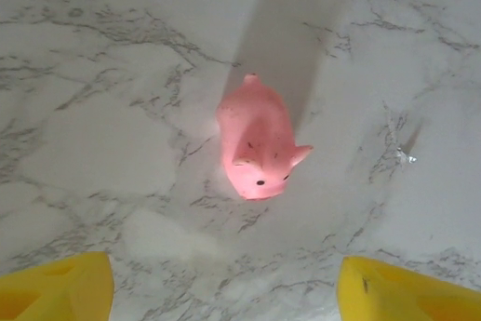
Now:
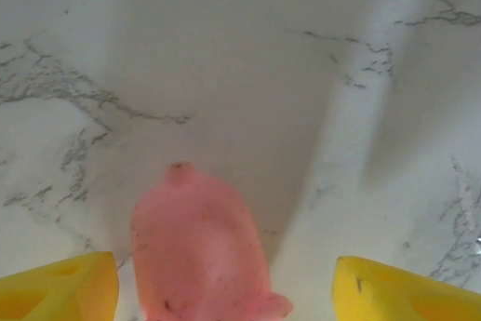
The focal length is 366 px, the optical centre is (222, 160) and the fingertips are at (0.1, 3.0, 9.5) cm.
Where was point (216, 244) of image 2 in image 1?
[274, 115]
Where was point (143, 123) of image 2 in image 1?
[214, 64]
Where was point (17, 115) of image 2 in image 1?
[139, 52]
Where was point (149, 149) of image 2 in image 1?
[217, 79]
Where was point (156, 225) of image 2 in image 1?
[242, 104]
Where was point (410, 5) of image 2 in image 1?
[359, 14]
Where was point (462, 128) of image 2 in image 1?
[388, 86]
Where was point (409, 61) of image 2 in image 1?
[359, 45]
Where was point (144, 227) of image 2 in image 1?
[236, 104]
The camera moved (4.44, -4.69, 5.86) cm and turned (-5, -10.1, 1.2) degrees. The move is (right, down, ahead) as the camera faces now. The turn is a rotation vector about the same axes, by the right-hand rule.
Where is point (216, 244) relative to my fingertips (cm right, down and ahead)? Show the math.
In image 1: (274, 115)
Lens distortion: small
Corrected for the turn = (274, 115) rotated by (5, 10.1, -1.2) degrees = (342, 78)
Shift in y = 78 - 244 = -166 px
Pixels from centre = 78 - 160 = -82 px
Depth = (focal length · move down - pixels from centre · move ahead) / shift = (366 · (-4.69) - (-82) · 5.86) / (-166) = (-1716.54 - (-480.52)) / (-166) = -1236.02 / (-166) = 7.4 cm
Right of the camera = (x - centre x) · depth / focal length = (216 - 222) · 7.4 / 366 = -0.1 cm
Down from the camera = (y - centre y) · depth / focal length = (244 - 160) · 7.4 / 366 = 1.7 cm
Offset = (right, down, depth) - fingertips = (-0.1, 1.7, 7.4) - (0.1, 3.0, 9.5) = (-0.2, -1.3, -2.1) cm
If I closed now, would that point be between the fingertips? no
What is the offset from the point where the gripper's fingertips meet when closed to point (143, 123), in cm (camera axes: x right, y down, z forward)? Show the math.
In image 1: (214, 64)
Lens distortion: small
Corrected for the turn = (214, 64) rotated by (5, 10.1, -1.2) degrees = (277, 27)
Shift in x = 277 - 143 = 134 px
Pixels from centre = 277 - 222 = 55 px
Depth = (focal length · move right - pixels from centre · move ahead) / shift = (366 · 4.44 - 55 · 5.86) / 134 = (1625.04 - 322.3) / 134 = 1302.74 / 134 = 9.7 cm
Right of the camera = (x - centre x) · depth / focal length = (143 - 222) · 9.7 / 366 = -2.1 cm
Down from the camera = (y - centre y) · depth / focal length = (123 - 160) · 9.7 / 366 = -1.0 cm
Offset = (right, down, depth) - fingertips = (-2.1, -1.0, 9.7) - (0.1, 3.0, 9.5) = (-2.2, -4.0, 0.2) cm
If I closed now, would that point be between the fingertips? no
